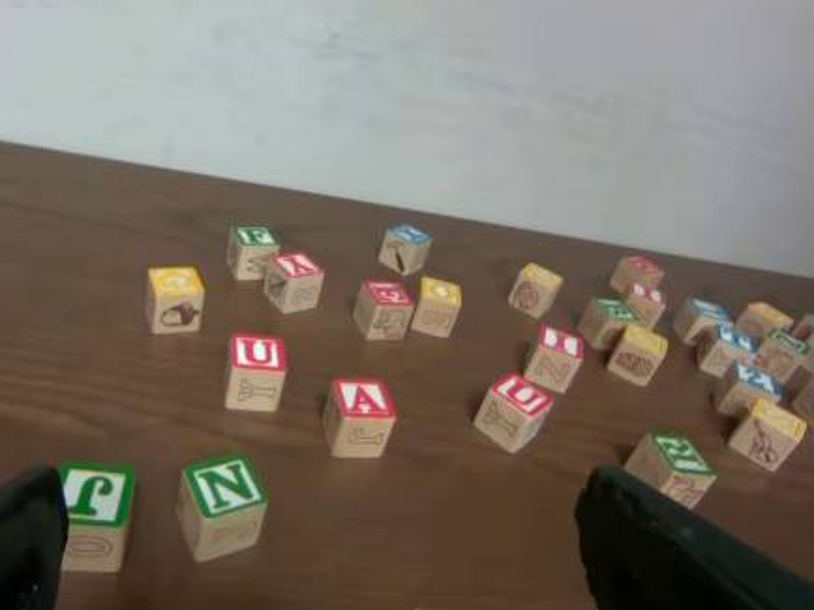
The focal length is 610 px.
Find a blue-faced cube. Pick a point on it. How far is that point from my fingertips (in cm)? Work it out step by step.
Where the fingertips would meet: at (311, 502), depth: about 9.5 cm
Blue-faced cube: at (728, 344), depth: about 47.2 cm
Forward = object depth - fingertip depth = 47.2 - 9.5 = 37.7 cm
Right of the fingertips: about 32.2 cm
Down from the fingertips: about 1.1 cm
Distance = sqrt(forward^2 + right^2 + down^2) = sqrt(37.7^2 + 32.2^2 + 1.1^2) = 49.6 cm
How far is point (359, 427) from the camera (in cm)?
31.8
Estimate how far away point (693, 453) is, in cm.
34.5
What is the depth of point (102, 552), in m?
0.241
